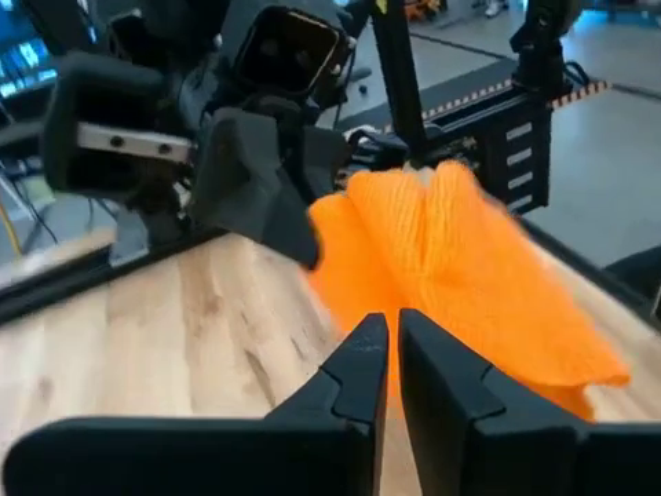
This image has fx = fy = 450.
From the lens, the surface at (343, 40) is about 22.6 cm away.
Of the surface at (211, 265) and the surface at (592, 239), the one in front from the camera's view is the surface at (211, 265).
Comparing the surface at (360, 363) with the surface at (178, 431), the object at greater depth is the surface at (360, 363).
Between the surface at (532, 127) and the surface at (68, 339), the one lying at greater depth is the surface at (532, 127).
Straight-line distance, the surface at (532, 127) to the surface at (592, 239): 108.9 cm.
